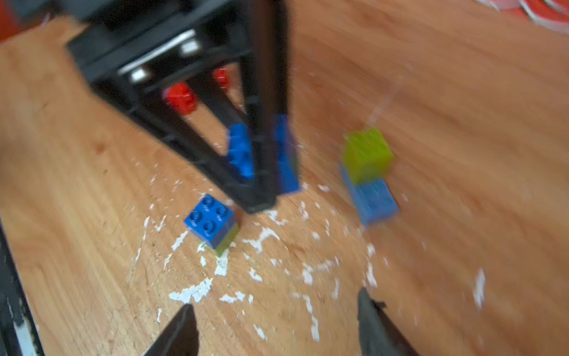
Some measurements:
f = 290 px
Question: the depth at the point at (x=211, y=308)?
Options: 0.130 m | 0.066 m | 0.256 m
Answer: 0.256 m

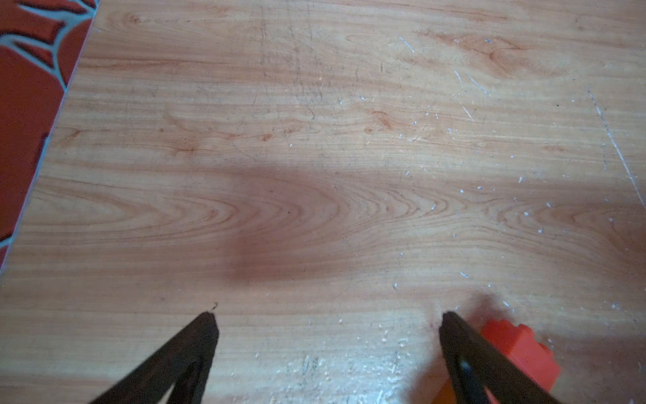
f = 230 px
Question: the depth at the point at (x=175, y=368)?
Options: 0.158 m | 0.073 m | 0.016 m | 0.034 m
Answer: 0.073 m

